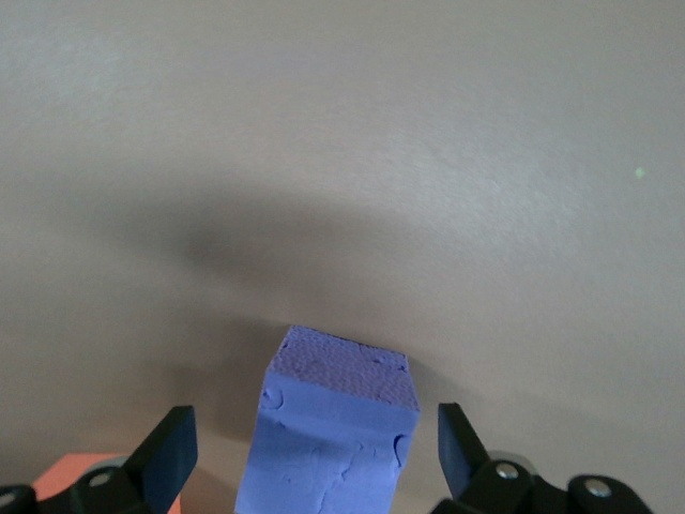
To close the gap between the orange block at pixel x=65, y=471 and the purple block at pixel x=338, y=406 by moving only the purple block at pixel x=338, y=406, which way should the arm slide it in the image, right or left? left
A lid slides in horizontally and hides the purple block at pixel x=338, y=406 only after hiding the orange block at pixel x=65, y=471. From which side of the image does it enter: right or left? left
